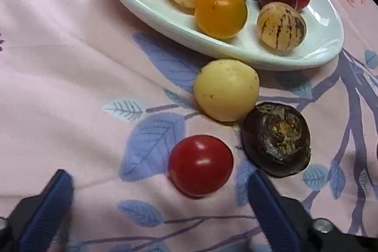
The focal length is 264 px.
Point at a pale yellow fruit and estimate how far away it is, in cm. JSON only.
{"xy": [226, 89], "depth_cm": 14.0}
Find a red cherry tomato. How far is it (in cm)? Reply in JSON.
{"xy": [200, 166], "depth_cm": 11.6}
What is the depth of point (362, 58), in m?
0.245
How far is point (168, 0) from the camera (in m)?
0.214
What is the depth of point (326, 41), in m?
0.211
